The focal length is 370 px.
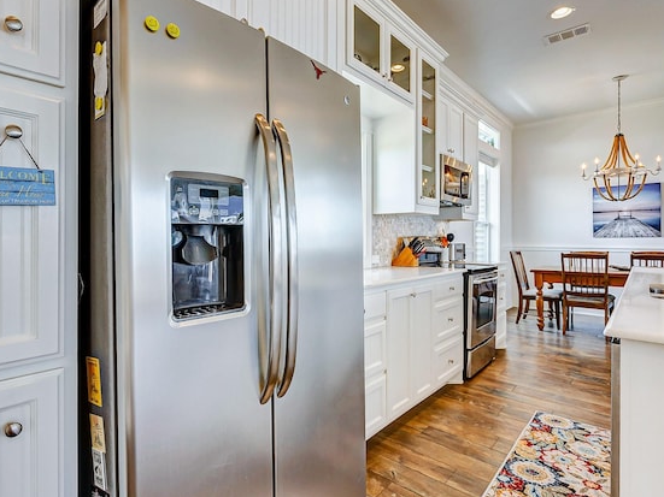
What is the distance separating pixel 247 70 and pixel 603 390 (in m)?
3.27

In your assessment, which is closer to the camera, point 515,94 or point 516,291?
point 515,94

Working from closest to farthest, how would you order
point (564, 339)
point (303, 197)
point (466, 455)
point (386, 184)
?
point (303, 197)
point (466, 455)
point (386, 184)
point (564, 339)

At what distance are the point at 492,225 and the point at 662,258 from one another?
1899mm

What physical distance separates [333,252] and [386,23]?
1962 millimetres

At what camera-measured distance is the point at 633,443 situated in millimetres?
1023

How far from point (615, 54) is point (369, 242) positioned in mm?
3115

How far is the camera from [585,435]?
7.27ft

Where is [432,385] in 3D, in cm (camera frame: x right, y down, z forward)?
(68, 94, 260)

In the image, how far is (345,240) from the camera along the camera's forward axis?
52.3 inches

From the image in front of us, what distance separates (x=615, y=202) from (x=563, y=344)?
2.47 meters

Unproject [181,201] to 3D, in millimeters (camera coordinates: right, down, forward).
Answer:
(-363, -113, 882)

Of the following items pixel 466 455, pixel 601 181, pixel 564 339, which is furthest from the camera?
pixel 601 181

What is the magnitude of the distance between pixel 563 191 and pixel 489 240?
51.9 inches

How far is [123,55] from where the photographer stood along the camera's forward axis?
0.78m

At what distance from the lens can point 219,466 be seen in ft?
3.04

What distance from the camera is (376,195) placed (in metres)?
3.12

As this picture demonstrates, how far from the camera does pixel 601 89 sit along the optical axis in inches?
184

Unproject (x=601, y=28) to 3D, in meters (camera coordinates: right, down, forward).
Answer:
(2.26, -1.85, 3.27)

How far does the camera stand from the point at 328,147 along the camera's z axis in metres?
1.27

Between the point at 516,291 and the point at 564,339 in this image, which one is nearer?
the point at 564,339

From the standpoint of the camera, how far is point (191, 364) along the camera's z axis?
872mm
